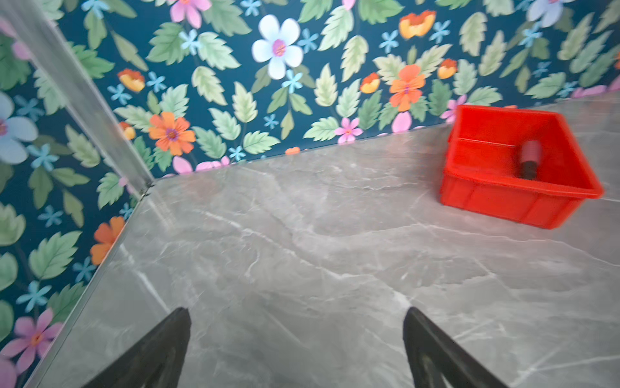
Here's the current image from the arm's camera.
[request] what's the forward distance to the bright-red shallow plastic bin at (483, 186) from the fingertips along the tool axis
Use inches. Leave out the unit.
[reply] 6.9
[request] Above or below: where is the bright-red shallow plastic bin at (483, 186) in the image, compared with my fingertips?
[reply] above
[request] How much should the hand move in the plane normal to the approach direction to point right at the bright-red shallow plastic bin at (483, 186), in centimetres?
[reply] right 22.1, down 2.3
